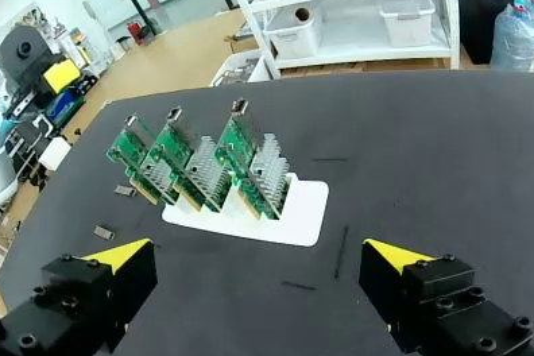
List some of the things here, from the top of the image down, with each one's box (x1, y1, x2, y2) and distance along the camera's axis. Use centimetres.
1. clear plastic storage bin: [264, 4, 322, 59], 153.5 cm
2. white storage shelf: [276, 15, 452, 69], 155.9 cm
3. green circuit board: [216, 100, 279, 220], 23.6 cm
4. small grey metal piece: [251, 134, 290, 216], 26.5 cm
5. small grey metal piece: [185, 136, 231, 204], 29.9 cm
6. white plastic holder: [162, 173, 329, 247], 30.3 cm

